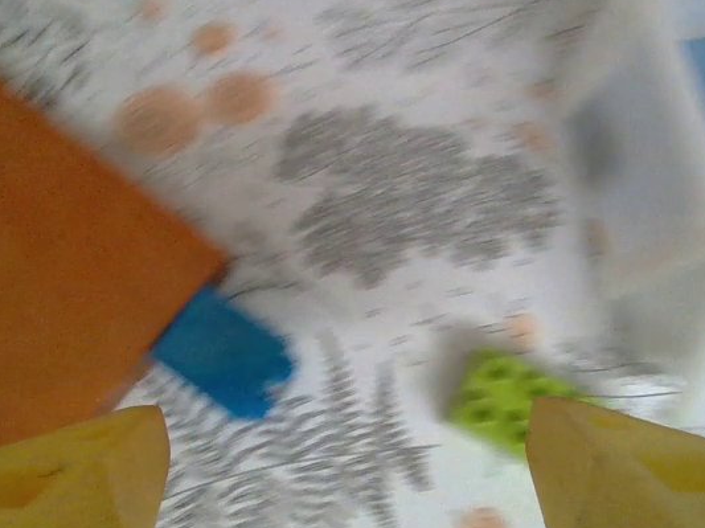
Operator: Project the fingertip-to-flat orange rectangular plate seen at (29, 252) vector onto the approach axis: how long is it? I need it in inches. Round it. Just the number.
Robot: 4
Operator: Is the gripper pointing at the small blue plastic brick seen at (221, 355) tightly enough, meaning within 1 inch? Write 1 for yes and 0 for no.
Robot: 0
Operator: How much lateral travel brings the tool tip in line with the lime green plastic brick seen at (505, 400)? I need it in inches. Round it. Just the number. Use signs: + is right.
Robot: +2
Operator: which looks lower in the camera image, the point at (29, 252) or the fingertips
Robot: the fingertips
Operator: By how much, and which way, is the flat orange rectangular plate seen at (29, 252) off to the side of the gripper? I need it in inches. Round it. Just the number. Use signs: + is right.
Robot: -5
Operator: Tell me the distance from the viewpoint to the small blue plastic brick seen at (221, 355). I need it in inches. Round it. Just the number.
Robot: 7
